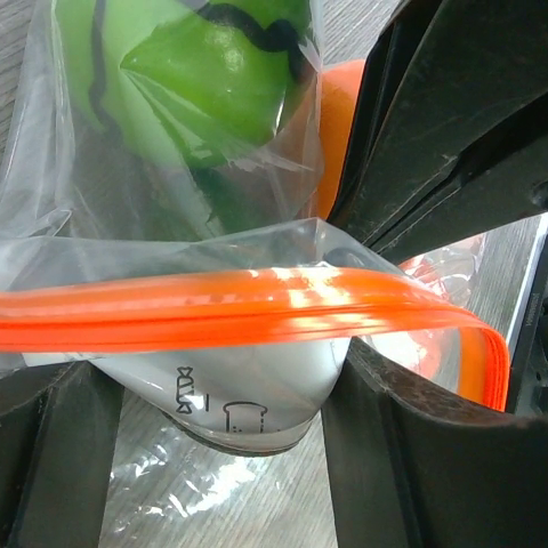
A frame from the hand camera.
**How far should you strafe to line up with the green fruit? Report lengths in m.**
0.006 to the left

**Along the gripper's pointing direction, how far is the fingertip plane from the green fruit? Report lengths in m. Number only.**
0.041

